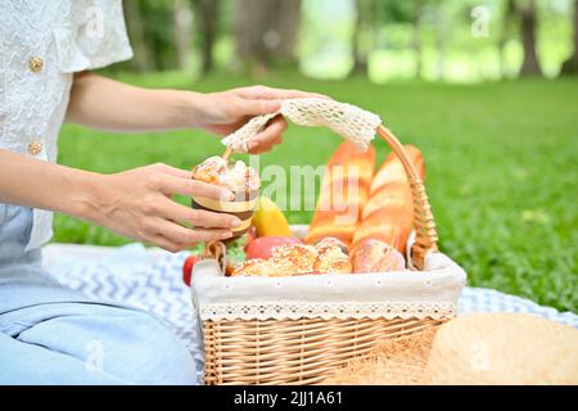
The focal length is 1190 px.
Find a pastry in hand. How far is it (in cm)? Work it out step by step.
Location: (234, 184)
Edge pixels: (208, 158), (249, 225)
Apparent size = √((249 - 208)² + (225 - 158)²) = 79 px
True size ≈ 10.1 cm
Depth = focal length × true size / apparent size = 1190 × 10.1 / 79 = 152.1 cm
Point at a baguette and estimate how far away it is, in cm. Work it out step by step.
Location: (389, 204)
Edge pixels: (352, 253), (410, 145)
Apparent size = √((410 - 352)² + (253 - 145)²) = 123 px
True size ≈ 18.3 cm
Depth = focal length × true size / apparent size = 1190 × 18.3 / 123 = 177.0 cm
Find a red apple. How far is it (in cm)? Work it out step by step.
Location: (267, 245)
Edge pixels: (245, 252), (301, 240)
Apparent size = √((301 - 245)² + (252 - 240)²) = 57 px
True size ≈ 8.0 cm
Depth = focal length × true size / apparent size = 1190 × 8.0 / 57 = 167.0 cm
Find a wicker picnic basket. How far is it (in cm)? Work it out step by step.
Location: (323, 310)
Edge pixels: (207, 351), (454, 263)
Apparent size = √((454 - 207)² + (351 - 263)²) = 262 px
True size ≈ 33.2 cm
Depth = focal length × true size / apparent size = 1190 × 33.2 / 262 = 150.8 cm
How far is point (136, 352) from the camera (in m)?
1.439
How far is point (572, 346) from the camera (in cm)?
139.4
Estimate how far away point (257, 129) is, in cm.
163.6
